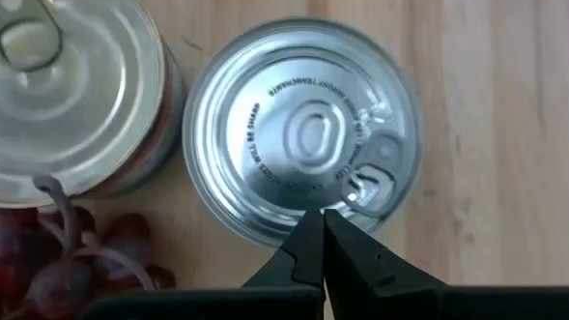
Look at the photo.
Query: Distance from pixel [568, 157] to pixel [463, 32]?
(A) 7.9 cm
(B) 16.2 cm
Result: (A) 7.9 cm
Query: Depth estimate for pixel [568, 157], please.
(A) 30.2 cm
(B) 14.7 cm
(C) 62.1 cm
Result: (B) 14.7 cm
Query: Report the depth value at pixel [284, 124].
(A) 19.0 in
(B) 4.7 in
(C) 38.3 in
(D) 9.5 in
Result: (B) 4.7 in
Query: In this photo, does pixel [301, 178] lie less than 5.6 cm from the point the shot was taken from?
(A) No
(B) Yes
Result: (A) No
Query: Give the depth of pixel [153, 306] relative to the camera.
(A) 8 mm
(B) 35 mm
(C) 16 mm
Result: (B) 35 mm
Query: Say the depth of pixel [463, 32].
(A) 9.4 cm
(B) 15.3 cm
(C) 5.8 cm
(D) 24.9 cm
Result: (B) 15.3 cm
